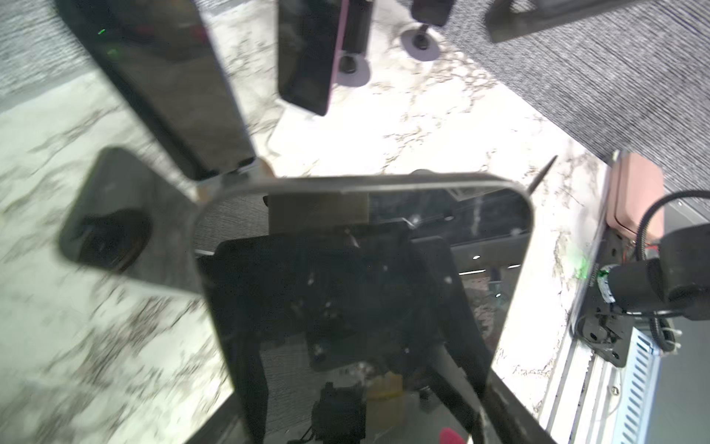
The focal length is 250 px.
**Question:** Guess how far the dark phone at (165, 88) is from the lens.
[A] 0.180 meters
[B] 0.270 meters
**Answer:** [A] 0.180 meters

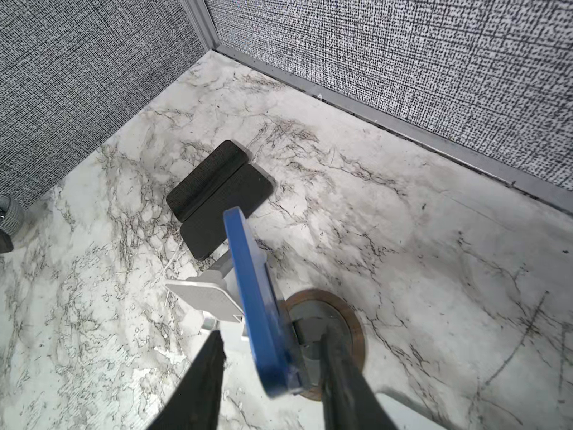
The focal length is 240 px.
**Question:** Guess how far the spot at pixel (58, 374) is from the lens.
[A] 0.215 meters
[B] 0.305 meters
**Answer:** [B] 0.305 meters

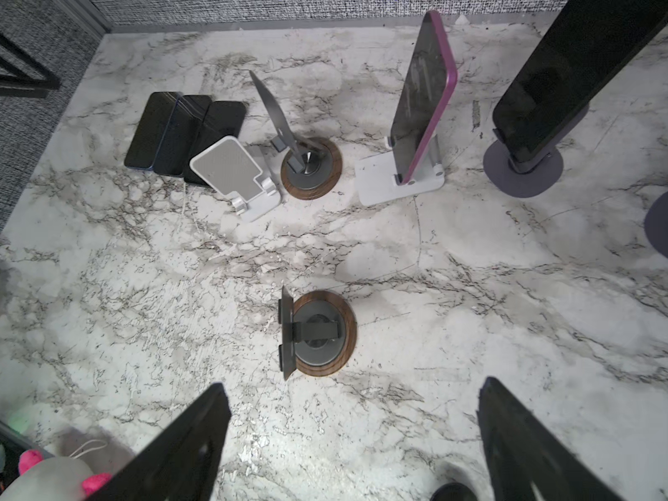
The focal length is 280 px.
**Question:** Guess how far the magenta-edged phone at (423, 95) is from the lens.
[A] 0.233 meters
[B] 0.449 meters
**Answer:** [A] 0.233 meters

